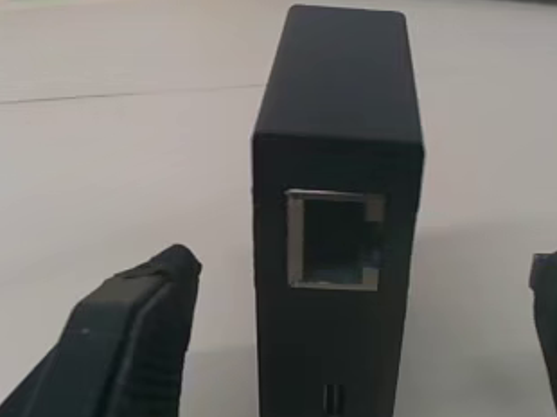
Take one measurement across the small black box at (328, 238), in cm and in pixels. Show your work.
Physical size ≈ 2.0 cm
Edges: (254, 238), (412, 238)
Size in the image = 412 - 254 = 158 px
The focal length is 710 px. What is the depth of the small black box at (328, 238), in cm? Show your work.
Distance from the camera = focal length * physical size / size in the image = 710 * 2.0 / 158 = 9.0 cm
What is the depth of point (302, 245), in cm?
8.9
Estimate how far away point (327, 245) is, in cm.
8.9
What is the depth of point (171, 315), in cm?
9.0
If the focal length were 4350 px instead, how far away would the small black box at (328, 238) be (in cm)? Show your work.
Distance from the camera = focal length * physical size / size in the image = 4350 * 2.0 / 158 = 55.1 cm
